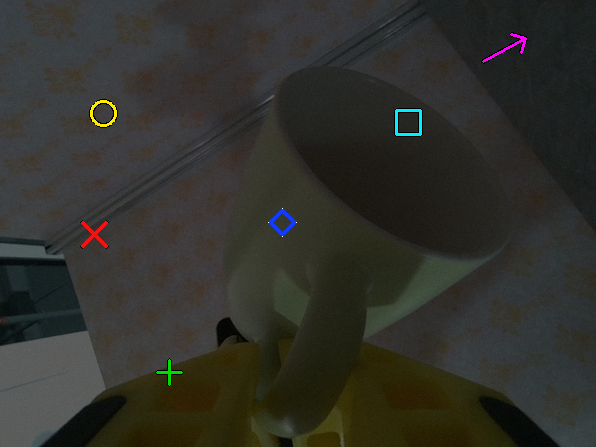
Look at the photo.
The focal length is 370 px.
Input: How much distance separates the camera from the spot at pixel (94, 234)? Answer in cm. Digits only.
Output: 82.9
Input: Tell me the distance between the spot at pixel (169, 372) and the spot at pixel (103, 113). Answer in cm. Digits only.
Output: 62.5
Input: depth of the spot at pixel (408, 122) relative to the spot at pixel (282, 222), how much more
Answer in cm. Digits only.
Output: 4.4
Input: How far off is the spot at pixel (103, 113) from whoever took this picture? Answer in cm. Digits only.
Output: 58.4
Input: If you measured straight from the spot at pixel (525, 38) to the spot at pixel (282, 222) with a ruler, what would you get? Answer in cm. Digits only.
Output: 48.6
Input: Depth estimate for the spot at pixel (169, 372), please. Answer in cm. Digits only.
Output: 7.2
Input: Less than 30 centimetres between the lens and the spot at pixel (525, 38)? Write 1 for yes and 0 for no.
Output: 0
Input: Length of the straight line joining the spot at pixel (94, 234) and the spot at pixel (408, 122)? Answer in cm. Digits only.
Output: 87.0
